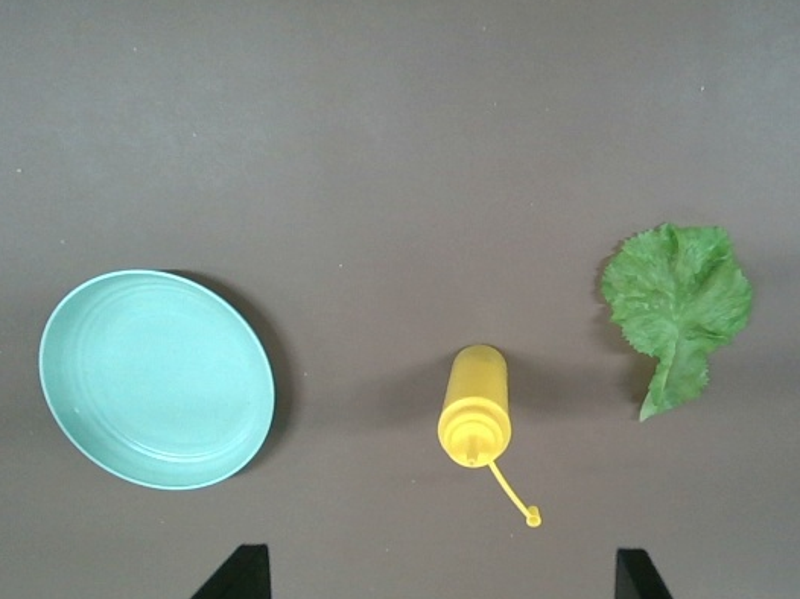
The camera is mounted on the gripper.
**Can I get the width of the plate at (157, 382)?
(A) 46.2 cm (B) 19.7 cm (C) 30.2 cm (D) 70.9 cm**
(B) 19.7 cm

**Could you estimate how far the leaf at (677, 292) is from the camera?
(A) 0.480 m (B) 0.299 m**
(A) 0.480 m

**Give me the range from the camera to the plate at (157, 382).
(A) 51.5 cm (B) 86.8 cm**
(A) 51.5 cm

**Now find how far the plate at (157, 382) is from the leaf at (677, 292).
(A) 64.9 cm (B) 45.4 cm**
(B) 45.4 cm

